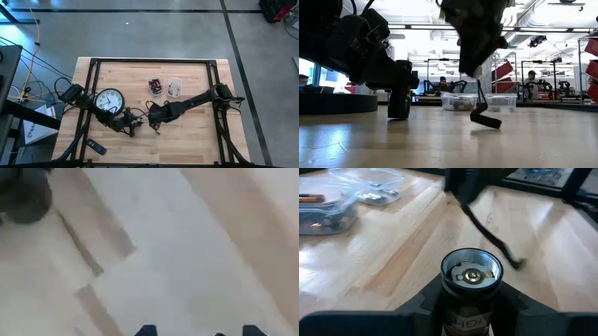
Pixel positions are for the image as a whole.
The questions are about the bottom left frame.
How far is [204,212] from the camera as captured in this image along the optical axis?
0.711 feet

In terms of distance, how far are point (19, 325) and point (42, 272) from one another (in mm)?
37

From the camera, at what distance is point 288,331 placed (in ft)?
0.645

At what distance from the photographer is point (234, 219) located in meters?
0.213

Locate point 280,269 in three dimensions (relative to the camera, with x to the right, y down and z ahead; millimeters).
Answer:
(81, 10, 204)

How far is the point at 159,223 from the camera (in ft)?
0.718

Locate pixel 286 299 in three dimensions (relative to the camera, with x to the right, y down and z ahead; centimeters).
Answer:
(8.4, 2.9, 20.0)

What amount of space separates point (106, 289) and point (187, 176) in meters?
0.089

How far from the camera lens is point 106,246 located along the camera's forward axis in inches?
8.62

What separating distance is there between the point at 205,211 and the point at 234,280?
4.7 cm

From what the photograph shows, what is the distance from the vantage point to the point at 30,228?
22.6cm

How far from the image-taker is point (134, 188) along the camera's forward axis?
225 mm

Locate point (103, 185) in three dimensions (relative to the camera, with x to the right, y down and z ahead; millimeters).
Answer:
(-29, -43, 227)

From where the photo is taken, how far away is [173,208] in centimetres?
22.0

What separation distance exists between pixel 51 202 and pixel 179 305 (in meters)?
0.104

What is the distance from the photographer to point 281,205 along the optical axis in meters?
0.210

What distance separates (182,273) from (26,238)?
0.103 metres

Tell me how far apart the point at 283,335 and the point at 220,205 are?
3.53 inches
